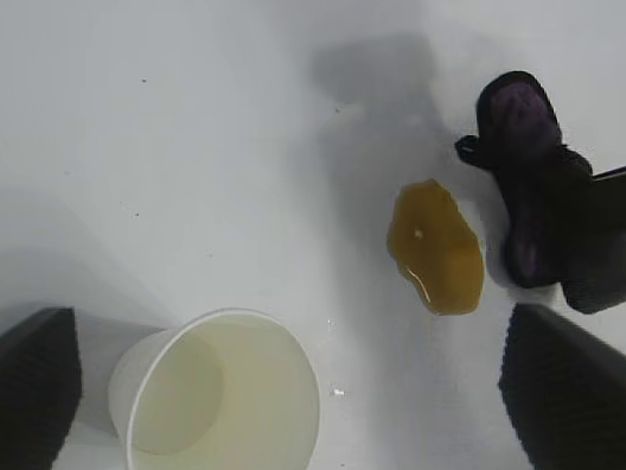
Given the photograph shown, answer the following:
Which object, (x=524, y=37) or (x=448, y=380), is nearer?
(x=448, y=380)

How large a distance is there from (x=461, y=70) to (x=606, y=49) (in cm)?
14.4

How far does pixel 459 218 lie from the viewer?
1.203 ft

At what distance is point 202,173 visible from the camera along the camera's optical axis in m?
0.294

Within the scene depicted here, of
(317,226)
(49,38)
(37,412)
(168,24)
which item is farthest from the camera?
(317,226)

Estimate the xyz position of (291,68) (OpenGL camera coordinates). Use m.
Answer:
(-0.012, 0.089, -0.324)

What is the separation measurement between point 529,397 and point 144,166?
0.211m

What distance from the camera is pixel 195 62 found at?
0.297 meters

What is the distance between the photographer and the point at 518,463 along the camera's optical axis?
37.4 centimetres

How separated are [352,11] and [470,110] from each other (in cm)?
9.8

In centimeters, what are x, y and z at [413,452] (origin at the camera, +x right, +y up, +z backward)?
(5.4, -11.6, -33.8)

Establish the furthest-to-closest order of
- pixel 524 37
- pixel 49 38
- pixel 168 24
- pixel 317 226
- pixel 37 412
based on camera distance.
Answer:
1. pixel 524 37
2. pixel 317 226
3. pixel 168 24
4. pixel 49 38
5. pixel 37 412

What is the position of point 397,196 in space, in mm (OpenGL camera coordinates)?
(48, 22, -350)

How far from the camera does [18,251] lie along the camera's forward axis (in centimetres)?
25.1

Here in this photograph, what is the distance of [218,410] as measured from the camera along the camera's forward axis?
285 mm

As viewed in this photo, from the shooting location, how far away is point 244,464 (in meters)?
0.246

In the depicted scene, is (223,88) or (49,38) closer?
(49,38)

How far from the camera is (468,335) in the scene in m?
0.365

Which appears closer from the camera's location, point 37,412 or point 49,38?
point 37,412

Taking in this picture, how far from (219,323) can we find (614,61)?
373 millimetres

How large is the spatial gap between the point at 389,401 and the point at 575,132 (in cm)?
23.4

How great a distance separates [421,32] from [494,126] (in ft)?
0.238

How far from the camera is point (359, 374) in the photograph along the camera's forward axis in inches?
12.85
